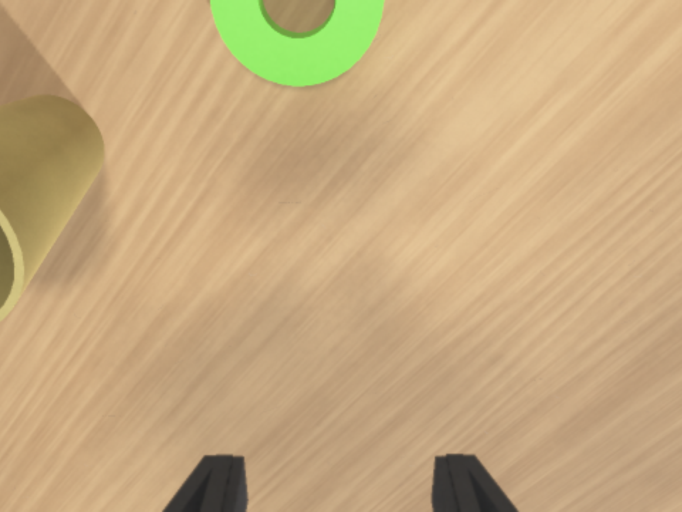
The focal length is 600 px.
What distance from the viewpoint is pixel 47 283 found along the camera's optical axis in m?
0.325

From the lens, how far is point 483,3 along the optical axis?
26.5 cm

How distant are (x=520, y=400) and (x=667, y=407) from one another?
9.2 cm

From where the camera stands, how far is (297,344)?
34.8 centimetres

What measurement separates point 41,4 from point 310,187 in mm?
144

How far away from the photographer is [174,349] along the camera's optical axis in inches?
13.66

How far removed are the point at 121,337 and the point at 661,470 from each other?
1.170 ft

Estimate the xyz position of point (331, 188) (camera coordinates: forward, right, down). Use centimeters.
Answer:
(30.3, -0.5, -3.4)

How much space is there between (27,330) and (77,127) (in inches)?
5.45

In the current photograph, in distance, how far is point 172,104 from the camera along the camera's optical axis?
28.2 centimetres

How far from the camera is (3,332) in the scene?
0.338m

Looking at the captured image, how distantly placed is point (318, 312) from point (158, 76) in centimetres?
14.9

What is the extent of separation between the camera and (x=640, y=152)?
0.981 ft

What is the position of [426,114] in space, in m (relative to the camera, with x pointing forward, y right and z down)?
(0.287, 0.041, -0.067)

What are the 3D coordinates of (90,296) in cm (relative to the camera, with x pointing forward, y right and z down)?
(32.9, -13.8, 2.2)

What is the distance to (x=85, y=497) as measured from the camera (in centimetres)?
40.2

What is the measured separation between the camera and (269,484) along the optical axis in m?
0.400
